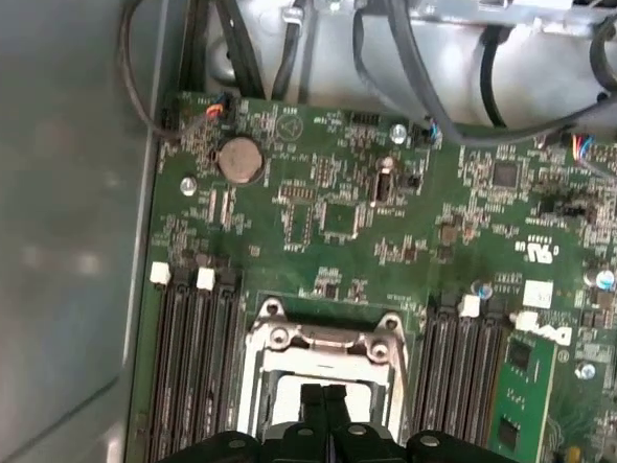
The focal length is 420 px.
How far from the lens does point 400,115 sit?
0.638 ft

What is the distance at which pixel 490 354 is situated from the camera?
18.8 cm

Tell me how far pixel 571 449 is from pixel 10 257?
23.3cm

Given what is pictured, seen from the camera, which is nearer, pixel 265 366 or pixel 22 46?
pixel 22 46

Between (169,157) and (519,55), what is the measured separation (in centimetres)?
17.7

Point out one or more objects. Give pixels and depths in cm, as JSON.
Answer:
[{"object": "cpu cover", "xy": [320, 347], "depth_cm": 18.7}]

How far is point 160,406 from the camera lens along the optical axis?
0.192 m

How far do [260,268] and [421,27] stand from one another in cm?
14.2

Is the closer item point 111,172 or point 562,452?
point 111,172

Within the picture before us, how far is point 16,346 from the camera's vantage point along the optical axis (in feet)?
0.376

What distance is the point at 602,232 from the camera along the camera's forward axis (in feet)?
0.633

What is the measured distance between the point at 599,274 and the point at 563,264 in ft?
0.047

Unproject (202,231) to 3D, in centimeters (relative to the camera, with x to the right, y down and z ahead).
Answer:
(-5.0, 0.0, 19.4)

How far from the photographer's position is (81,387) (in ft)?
0.501

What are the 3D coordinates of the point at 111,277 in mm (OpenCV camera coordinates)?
(-81, 19, 168)

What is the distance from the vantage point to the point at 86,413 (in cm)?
15.7

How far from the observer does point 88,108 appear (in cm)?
13.8
